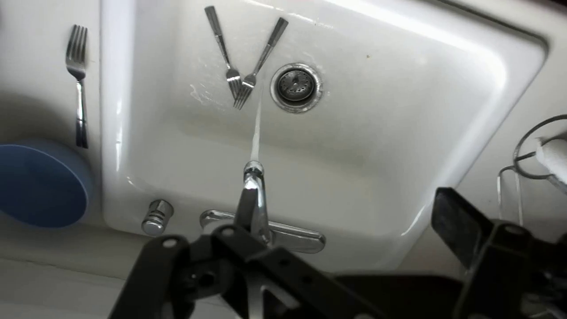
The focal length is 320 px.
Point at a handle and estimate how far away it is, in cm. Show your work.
Position in the image: (282, 22)
Edge pixels: (254, 75), (284, 19)
Span in the image = √((284 - 254)² + (75 - 19)²) = 64 px
Actual span ≈ 12.5 cm
Distance = focal length · actual span / span in the image = 320 · 12.5 / 64 = 62.5 cm
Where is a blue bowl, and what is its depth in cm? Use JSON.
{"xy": [46, 180], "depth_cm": 59.6}
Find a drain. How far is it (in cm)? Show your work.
Position in the image: (296, 87)
Edge pixels: (270, 87), (321, 87)
Span in the image = 321 - 270 = 51 px
Actual span ≈ 11.1 cm
Distance = focal length · actual span / span in the image = 320 · 11.1 / 51 = 69.6 cm
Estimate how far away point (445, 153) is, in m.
0.607
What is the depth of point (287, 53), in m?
0.669
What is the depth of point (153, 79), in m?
0.594
